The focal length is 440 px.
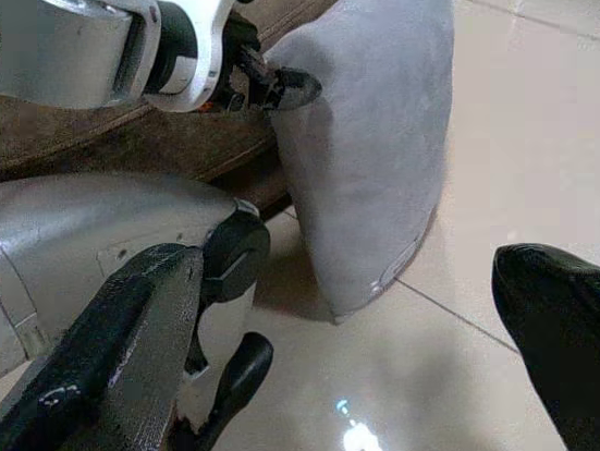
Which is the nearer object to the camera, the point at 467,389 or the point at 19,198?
the point at 19,198

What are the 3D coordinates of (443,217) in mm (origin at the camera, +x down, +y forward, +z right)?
(-12, 667, 218)

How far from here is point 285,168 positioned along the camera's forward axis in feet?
1.392

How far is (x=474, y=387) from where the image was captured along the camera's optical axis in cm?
56.8

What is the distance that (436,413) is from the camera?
565 millimetres

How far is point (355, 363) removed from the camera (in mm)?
608

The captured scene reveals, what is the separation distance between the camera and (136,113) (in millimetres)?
385

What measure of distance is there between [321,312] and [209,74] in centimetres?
46.9

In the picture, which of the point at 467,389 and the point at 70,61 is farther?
the point at 467,389

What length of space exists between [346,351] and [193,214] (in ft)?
1.175

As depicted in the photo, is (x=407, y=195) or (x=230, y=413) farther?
(x=230, y=413)

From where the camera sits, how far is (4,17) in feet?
0.526

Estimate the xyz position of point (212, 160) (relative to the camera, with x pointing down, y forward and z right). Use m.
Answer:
(-0.069, 0.475, -0.093)

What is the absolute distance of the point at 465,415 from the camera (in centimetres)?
55.6

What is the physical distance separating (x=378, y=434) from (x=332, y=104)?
0.428m

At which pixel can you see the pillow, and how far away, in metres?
(387, 128), 0.403 metres

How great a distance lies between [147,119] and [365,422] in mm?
451

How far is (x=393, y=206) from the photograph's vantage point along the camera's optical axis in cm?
48.4
